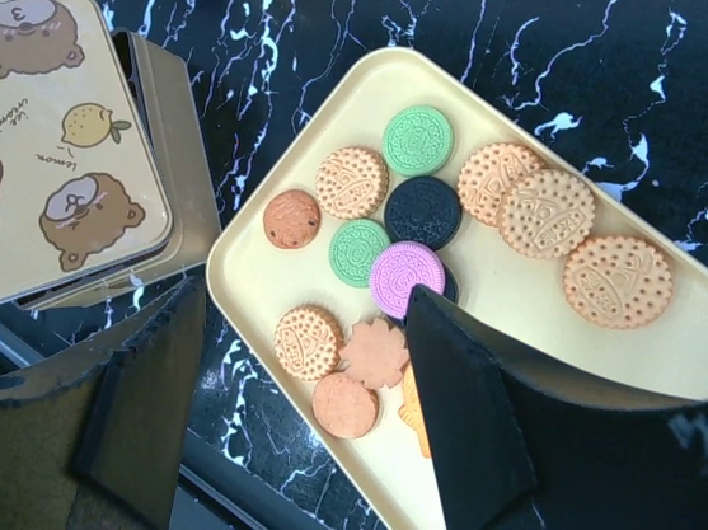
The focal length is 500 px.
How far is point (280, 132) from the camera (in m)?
0.364
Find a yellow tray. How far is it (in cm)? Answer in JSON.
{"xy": [257, 281], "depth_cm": 36.0}
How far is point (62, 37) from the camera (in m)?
0.315
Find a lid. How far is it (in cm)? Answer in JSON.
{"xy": [40, 193], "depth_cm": 30.3}
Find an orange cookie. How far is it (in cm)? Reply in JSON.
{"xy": [619, 285], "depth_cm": 24.6}
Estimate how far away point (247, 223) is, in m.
0.366
